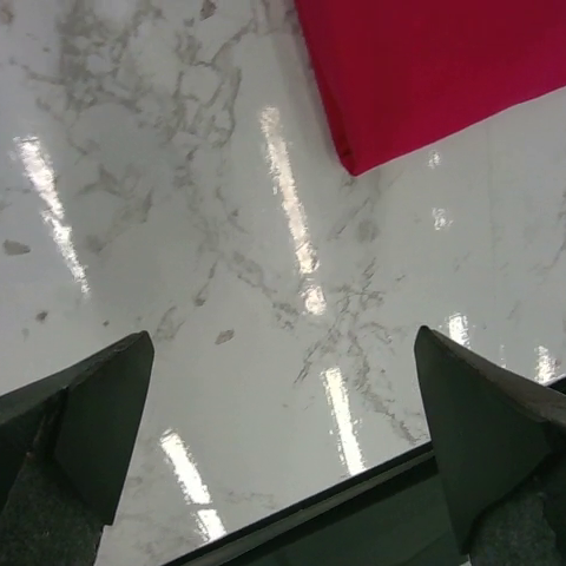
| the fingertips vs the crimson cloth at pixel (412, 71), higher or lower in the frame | lower |
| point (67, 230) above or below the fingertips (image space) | above |
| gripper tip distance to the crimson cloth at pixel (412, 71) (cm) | 13.5 |
